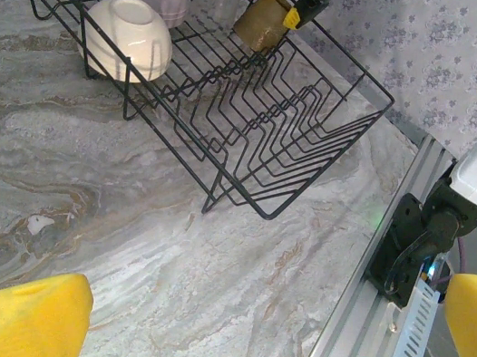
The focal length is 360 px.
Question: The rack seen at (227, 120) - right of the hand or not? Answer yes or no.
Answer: No.

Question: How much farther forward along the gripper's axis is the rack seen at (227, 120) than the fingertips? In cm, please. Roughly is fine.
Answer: Approx. 42 centimeters.

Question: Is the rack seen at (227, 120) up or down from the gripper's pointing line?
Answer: Down.

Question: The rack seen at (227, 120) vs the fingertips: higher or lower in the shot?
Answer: Higher.

